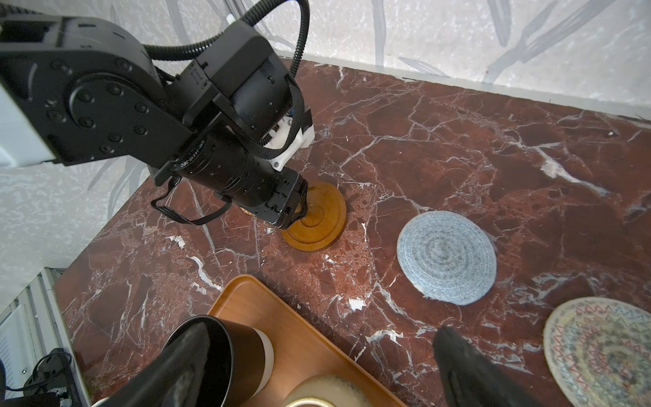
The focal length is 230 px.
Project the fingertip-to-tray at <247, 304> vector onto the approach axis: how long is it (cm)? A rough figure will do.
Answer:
17 centimetres
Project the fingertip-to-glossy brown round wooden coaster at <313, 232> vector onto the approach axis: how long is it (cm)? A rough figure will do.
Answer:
23 centimetres
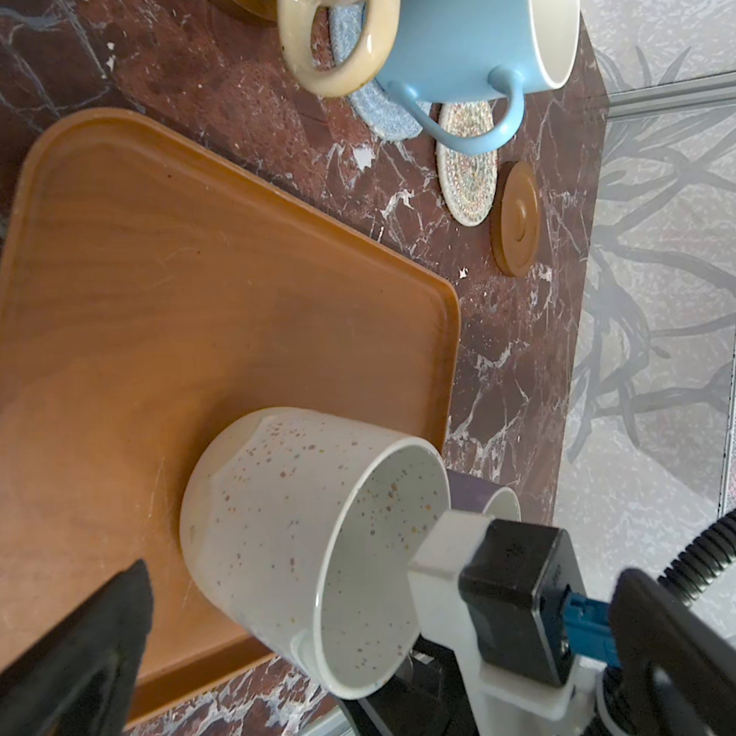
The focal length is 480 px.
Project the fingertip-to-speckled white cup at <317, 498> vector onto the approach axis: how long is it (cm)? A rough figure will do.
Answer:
6 centimetres
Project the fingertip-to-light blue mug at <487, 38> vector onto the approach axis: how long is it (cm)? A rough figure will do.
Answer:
20 centimetres
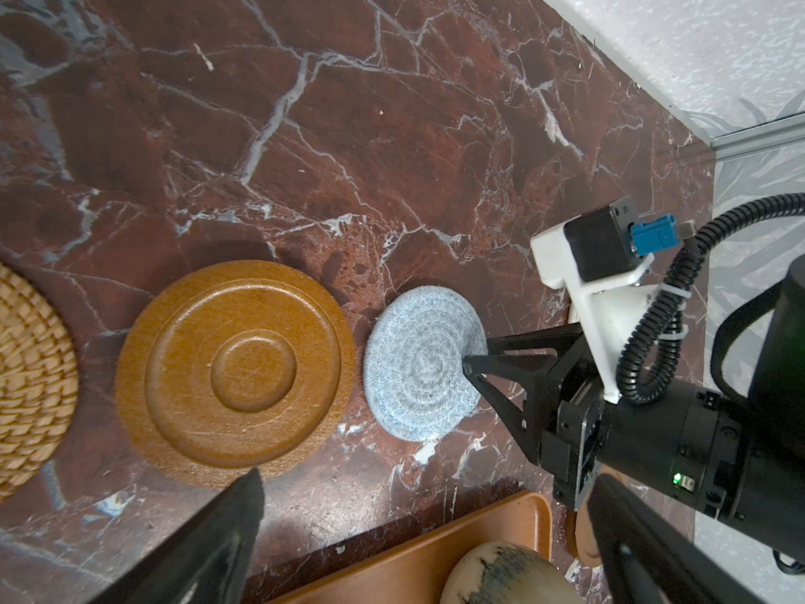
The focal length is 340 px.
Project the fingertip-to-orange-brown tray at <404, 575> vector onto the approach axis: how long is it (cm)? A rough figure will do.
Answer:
7 centimetres
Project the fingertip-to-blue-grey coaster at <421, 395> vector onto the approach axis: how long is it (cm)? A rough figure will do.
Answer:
13 centimetres
